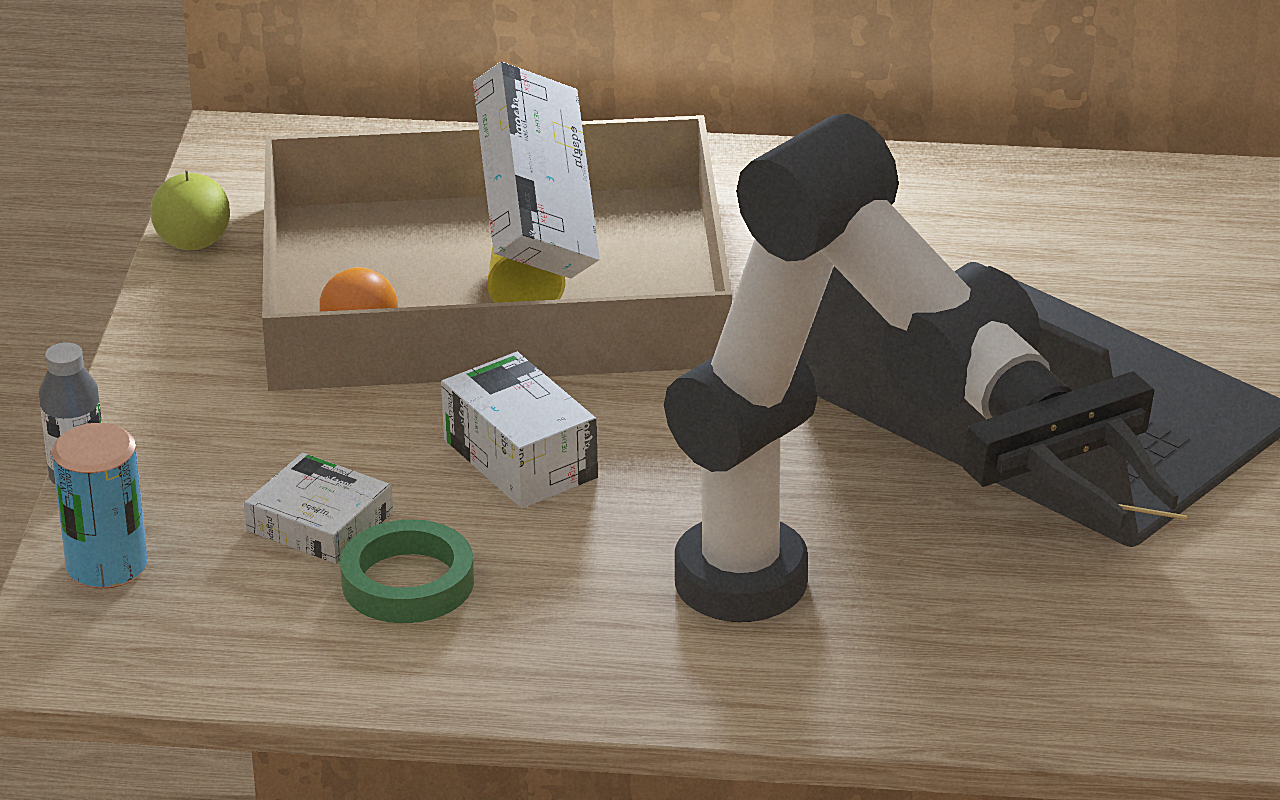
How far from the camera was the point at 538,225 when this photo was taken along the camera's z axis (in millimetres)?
3455

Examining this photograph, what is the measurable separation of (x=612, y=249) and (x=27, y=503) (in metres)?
1.462

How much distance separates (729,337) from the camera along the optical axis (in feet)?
10.009

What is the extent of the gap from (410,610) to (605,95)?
2.679 ft

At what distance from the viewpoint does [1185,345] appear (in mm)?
3494

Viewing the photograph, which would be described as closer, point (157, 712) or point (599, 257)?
point (157, 712)

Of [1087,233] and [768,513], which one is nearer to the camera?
[768,513]

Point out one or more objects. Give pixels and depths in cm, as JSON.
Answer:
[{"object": "can", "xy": [100, 505], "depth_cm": 318.1}]

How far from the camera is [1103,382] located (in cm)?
293.0

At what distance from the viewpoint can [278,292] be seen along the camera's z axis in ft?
11.749

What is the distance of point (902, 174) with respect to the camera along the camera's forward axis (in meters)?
3.734

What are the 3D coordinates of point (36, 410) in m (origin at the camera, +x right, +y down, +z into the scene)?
(-0.755, 0.013, 5.040)

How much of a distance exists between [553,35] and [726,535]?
0.806m

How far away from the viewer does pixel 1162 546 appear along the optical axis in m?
3.256

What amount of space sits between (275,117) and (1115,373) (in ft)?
2.911

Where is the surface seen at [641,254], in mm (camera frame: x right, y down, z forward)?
(1, -131, 3623)

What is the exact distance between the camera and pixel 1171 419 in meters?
3.381

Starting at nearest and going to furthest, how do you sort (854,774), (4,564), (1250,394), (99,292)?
1. (854,774)
2. (1250,394)
3. (4,564)
4. (99,292)
